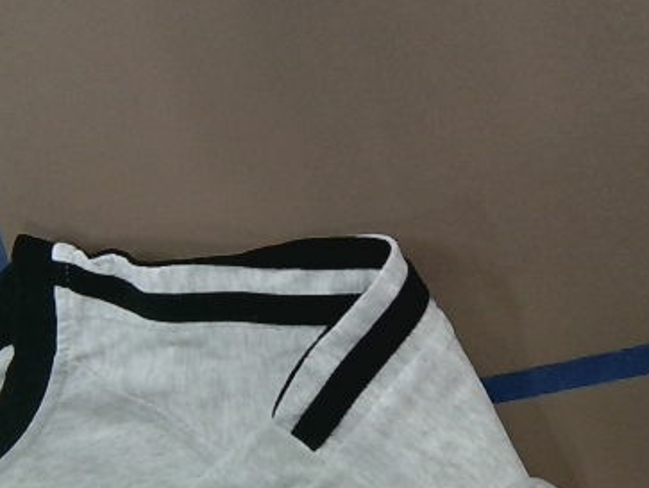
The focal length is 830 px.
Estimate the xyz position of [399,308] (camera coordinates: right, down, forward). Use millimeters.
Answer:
(25, 21, 272)

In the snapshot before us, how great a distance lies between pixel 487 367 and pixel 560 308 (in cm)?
3.3

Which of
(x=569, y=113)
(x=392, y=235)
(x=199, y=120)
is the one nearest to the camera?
(x=569, y=113)

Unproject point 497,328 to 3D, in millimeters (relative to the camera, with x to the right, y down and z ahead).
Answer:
(59, 28, 275)

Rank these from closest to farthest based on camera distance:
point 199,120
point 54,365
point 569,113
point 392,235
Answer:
1. point 569,113
2. point 392,235
3. point 199,120
4. point 54,365

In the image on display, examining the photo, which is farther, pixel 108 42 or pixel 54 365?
pixel 54 365

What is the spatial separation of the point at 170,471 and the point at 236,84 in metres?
0.15

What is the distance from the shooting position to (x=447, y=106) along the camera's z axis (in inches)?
10.86

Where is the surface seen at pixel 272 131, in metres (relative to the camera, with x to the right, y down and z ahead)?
(-0.018, -0.041, 0.303)

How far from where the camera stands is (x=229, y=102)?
0.31 m

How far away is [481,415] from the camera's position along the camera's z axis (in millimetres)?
272

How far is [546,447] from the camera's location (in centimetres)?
27.2

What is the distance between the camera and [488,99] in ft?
0.89

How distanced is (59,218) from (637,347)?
23.1 centimetres

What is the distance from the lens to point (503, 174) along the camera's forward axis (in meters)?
0.27

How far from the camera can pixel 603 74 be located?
0.834 feet

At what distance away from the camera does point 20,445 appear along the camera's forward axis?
1.209 feet

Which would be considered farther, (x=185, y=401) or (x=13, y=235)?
(x=13, y=235)

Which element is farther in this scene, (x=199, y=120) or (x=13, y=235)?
(x=13, y=235)

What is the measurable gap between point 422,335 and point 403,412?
0.03m

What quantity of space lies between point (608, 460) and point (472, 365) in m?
0.05

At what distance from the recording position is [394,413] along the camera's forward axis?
11.17 inches

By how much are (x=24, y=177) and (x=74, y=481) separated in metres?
0.13
